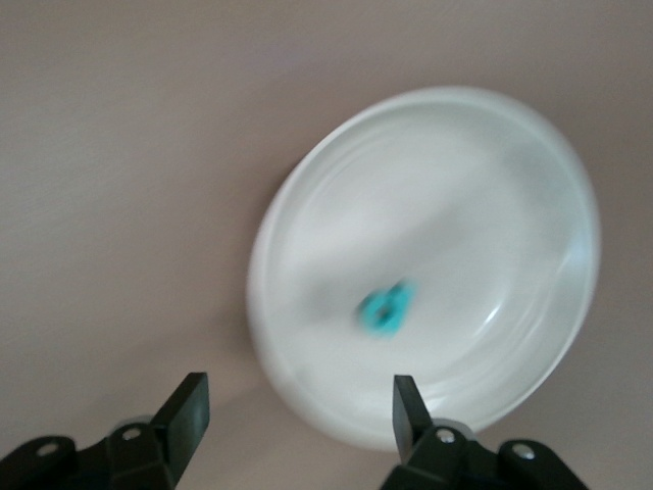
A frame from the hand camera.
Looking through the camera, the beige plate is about 8.8 inches away.
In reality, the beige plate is 9.2 inches wide.
